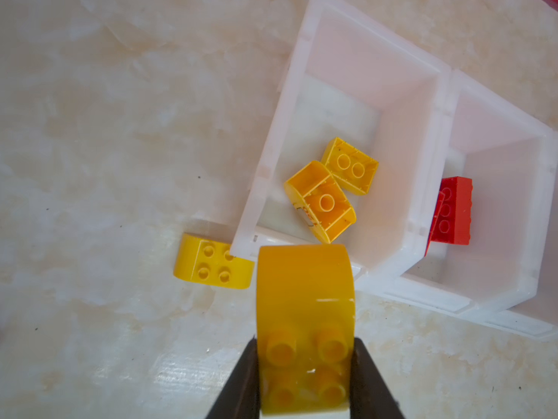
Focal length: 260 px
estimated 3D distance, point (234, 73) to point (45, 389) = 0.270 metres.
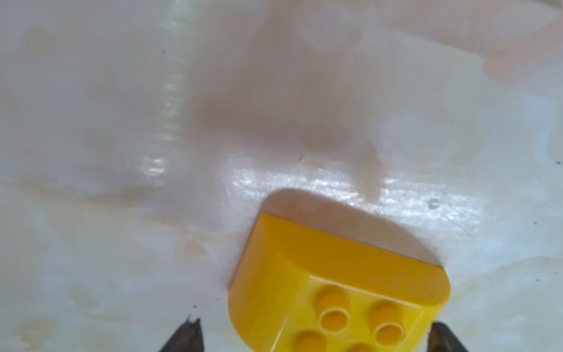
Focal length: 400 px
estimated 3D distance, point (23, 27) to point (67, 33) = 0.010 metres.
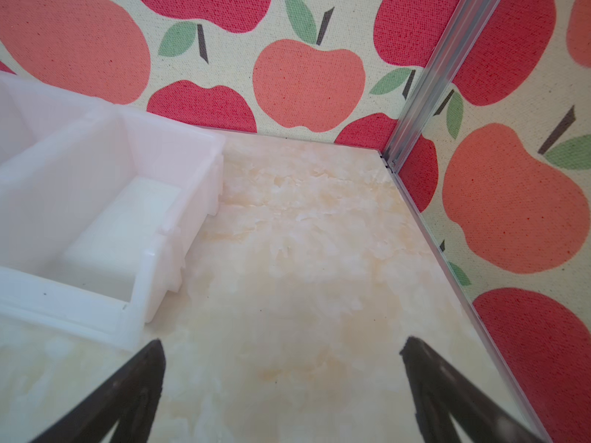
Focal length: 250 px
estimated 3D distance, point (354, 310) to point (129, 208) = 0.260 metres.
